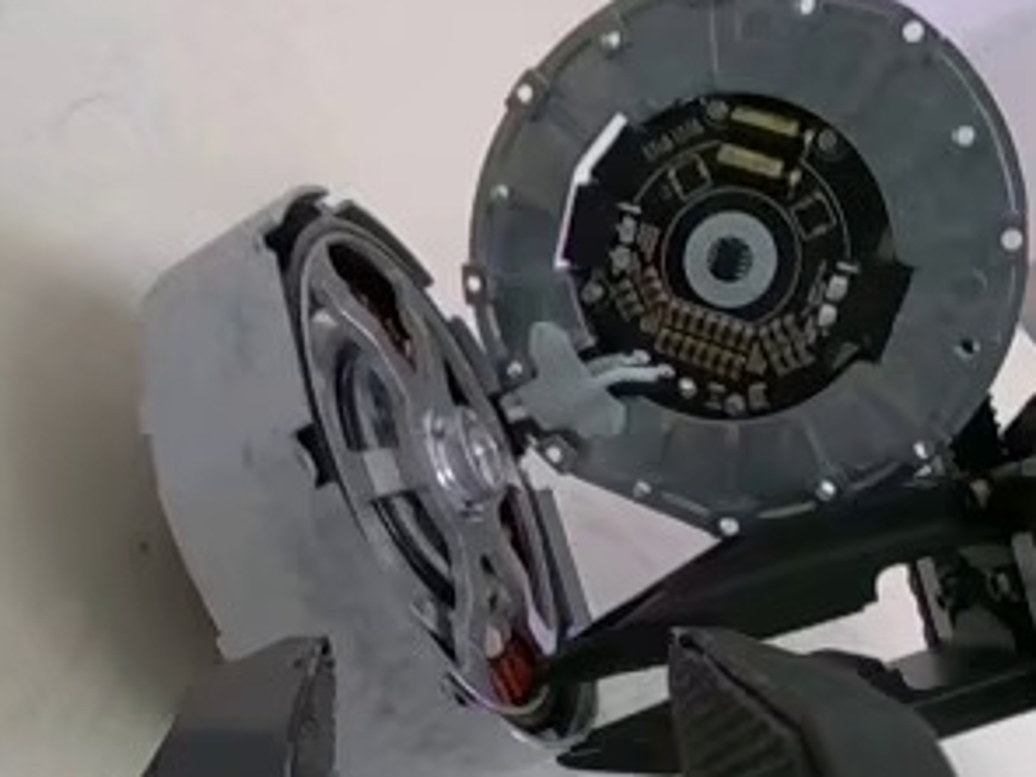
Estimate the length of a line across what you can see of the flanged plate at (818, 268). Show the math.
Real size ≈ 8.1 cm
Edges: (480, 184), (1016, 318)
Size in pixels = sqrt((1016 - 480)^2 + (318 - 184)^2) = 552 px
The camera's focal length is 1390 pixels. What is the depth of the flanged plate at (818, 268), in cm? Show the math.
Distance = focal length * real size / size in pixels = 1390 * 8.1 / 552 = 20.4 cm
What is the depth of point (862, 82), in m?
0.192
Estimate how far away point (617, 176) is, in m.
0.205
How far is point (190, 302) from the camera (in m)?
0.194
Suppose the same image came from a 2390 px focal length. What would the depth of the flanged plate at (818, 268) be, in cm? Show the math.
Distance = focal length * real size / size in pixels = 2390 * 8.1 / 552 = 35.1 cm
